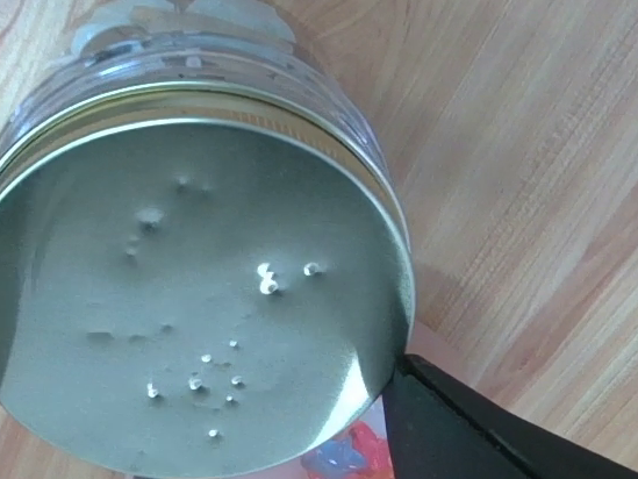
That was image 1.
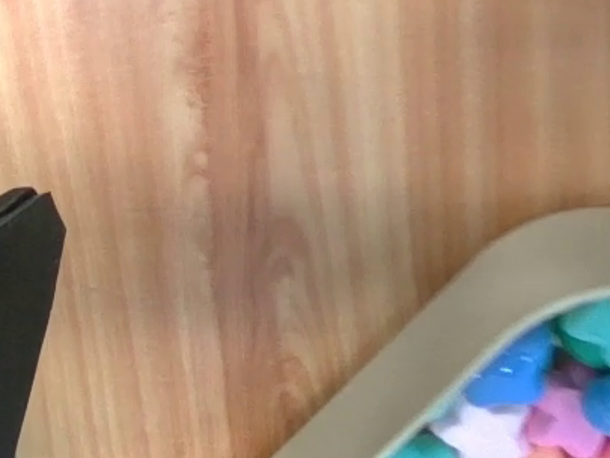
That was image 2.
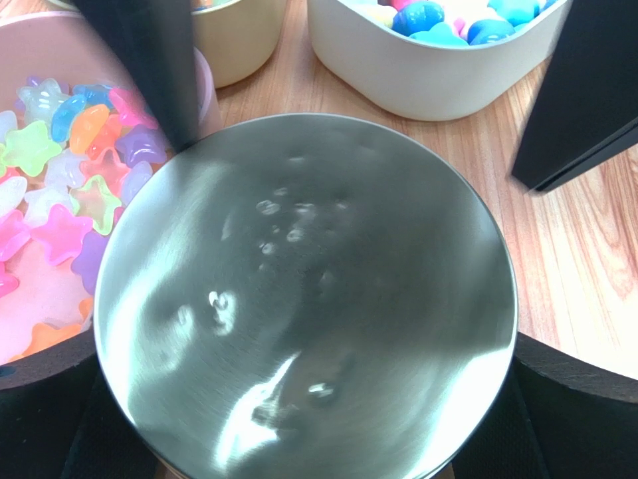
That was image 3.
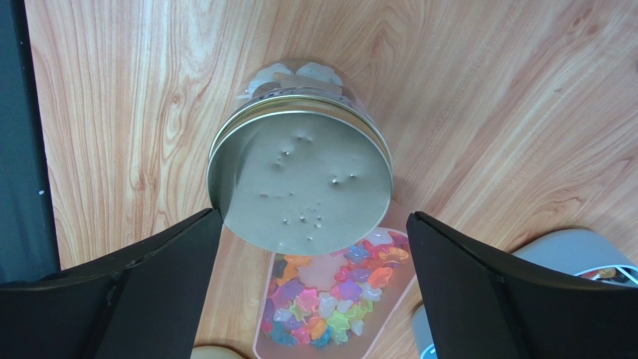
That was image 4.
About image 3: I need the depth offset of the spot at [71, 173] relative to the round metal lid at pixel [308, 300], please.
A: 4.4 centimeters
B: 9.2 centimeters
B: 9.2 centimeters
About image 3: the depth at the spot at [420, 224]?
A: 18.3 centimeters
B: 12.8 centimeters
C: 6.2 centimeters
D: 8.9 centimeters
D: 8.9 centimeters
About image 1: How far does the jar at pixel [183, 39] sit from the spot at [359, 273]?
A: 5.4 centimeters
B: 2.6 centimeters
A: 5.4 centimeters
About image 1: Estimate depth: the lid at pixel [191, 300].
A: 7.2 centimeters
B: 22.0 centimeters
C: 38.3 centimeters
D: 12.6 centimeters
D: 12.6 centimeters
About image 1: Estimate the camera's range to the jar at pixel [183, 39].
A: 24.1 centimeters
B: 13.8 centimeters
B: 13.8 centimeters
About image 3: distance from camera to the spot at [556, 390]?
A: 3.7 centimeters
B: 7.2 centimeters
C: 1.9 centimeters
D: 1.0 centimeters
B: 7.2 centimeters
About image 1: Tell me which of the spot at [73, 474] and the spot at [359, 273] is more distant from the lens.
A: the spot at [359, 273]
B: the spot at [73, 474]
B: the spot at [73, 474]
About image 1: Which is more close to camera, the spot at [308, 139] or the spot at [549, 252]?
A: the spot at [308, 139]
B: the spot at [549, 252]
A: the spot at [308, 139]
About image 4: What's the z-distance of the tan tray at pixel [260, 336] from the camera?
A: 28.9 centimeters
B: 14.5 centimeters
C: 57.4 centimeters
A: 28.9 centimeters
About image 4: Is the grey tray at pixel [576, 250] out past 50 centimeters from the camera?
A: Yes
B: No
B: No
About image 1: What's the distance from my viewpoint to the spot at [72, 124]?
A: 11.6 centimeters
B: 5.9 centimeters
A: 11.6 centimeters
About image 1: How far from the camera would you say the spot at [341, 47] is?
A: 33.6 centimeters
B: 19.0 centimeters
B: 19.0 centimeters
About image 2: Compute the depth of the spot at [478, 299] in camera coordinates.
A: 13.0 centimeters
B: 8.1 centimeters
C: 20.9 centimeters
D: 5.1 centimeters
C: 20.9 centimeters
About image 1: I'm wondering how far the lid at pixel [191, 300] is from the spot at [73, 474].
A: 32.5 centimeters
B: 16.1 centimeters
B: 16.1 centimeters
